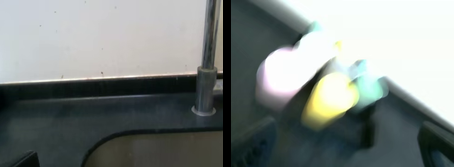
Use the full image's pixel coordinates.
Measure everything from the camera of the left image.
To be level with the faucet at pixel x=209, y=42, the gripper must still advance 29 centimetres.
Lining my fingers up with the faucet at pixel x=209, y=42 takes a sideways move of 10 centimetres right.
